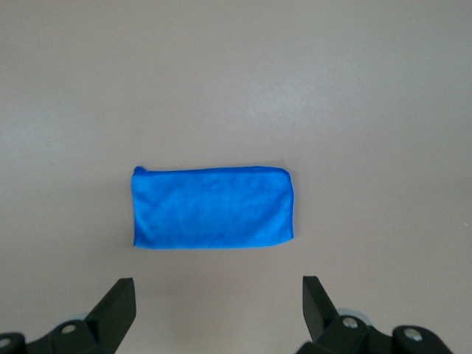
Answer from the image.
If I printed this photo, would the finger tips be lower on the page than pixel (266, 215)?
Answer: yes
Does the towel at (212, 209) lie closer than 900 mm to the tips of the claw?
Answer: yes
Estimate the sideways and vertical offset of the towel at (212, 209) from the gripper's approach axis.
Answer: 32 mm left, 39 mm down
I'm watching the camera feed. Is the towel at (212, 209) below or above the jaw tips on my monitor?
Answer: above
